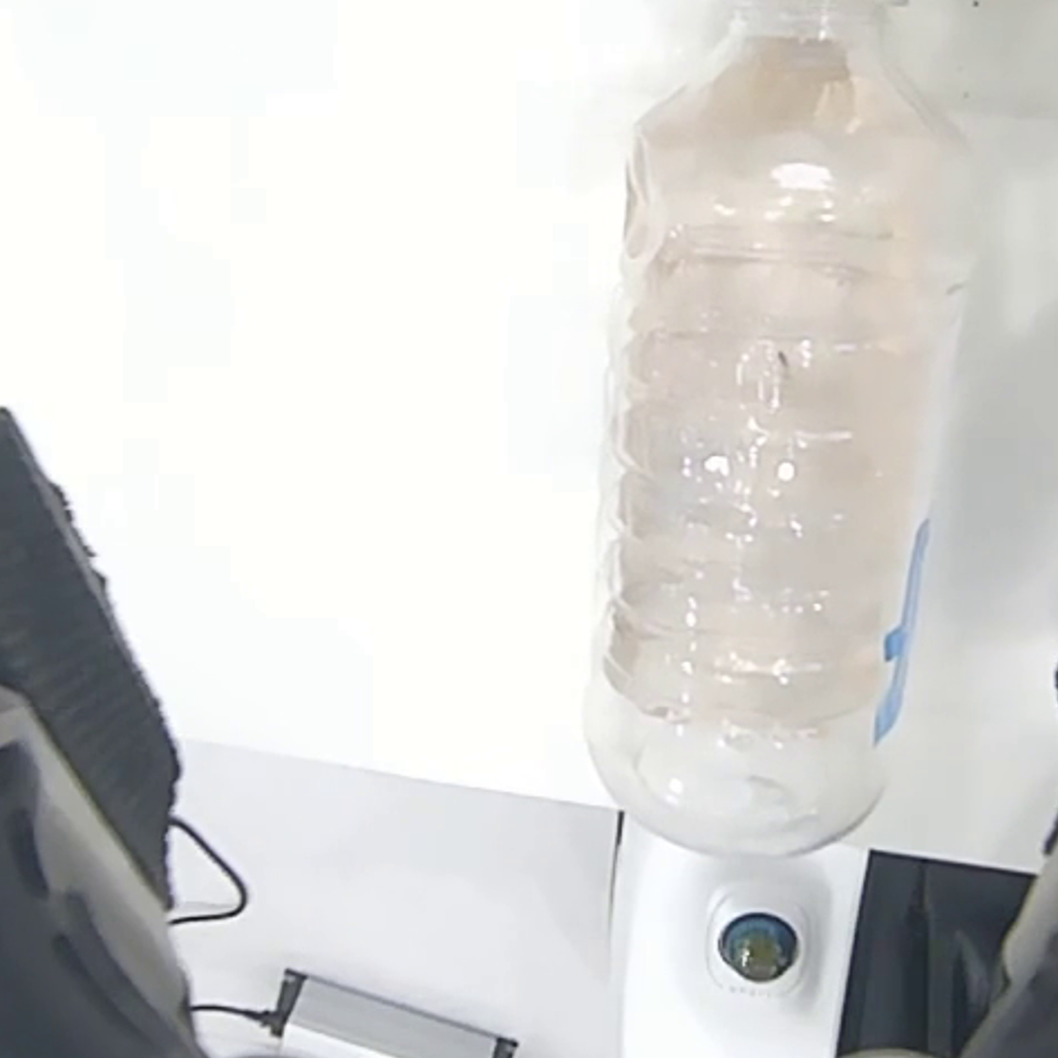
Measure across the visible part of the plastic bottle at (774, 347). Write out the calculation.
Physical span ≈ 6.1 cm
Edges: (611, 329), (951, 368)
Span in pixels = √((951 − 611)² + (368 − 329)²) = 342 px
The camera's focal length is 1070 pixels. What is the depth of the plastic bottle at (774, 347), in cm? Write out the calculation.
Distance from the camera = focal length × physical span ÷ span in pixels = 1070 × 6.1 ÷ 342 = 19.1 cm
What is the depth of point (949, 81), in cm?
20.5
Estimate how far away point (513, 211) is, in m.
0.227
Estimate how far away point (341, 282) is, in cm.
23.9
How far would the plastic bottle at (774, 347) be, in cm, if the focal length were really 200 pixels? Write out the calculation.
Distance from the camera = focal length × physical span ÷ span in pixels = 200 × 6.1 ÷ 342 = 3.6 cm
